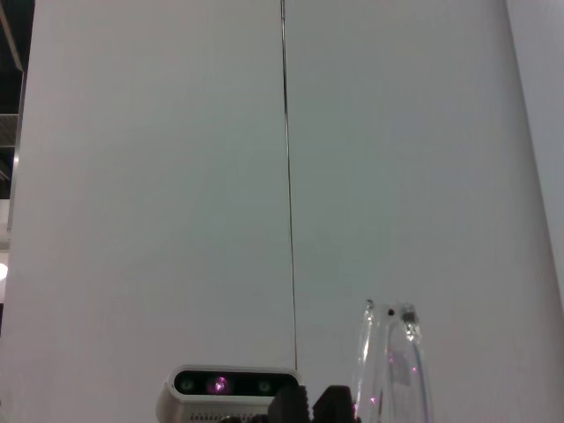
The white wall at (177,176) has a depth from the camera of 28.9 inches.
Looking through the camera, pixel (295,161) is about 29.2 inches away.
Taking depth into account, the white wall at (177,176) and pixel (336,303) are 10.8 inches apart.
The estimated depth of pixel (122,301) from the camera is 27.2 inches.
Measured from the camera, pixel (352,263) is 27.8 inches away.
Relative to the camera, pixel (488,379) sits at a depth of 26.7 inches.
